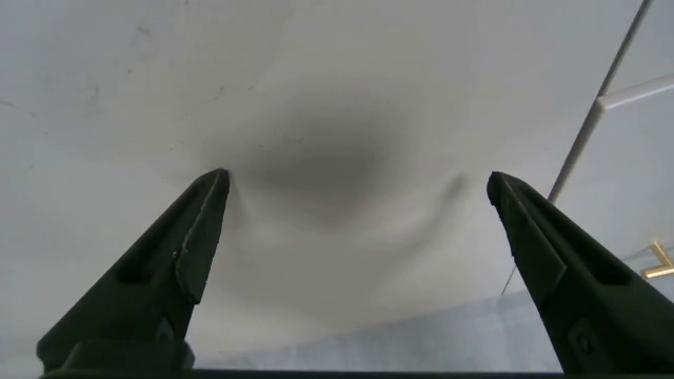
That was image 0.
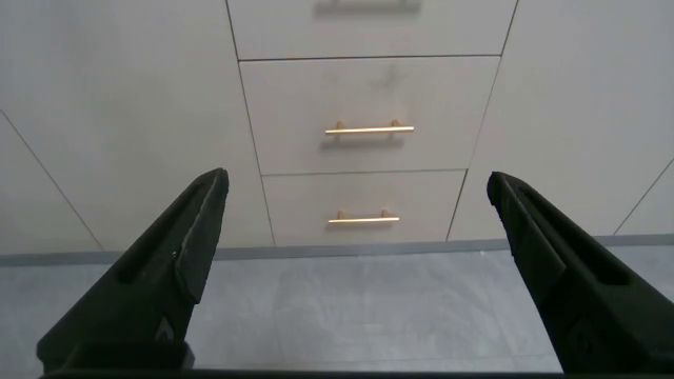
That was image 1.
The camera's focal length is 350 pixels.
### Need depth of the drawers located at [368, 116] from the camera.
62 centimeters.

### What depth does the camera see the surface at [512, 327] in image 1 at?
79 centimeters.

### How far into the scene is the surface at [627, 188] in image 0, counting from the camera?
23 centimeters.

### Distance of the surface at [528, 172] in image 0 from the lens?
19 centimeters.

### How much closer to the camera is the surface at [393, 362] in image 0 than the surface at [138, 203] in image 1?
19 centimeters.

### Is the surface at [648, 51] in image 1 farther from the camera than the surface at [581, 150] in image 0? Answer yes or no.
Yes.

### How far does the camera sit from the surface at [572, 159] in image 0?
18 centimeters.

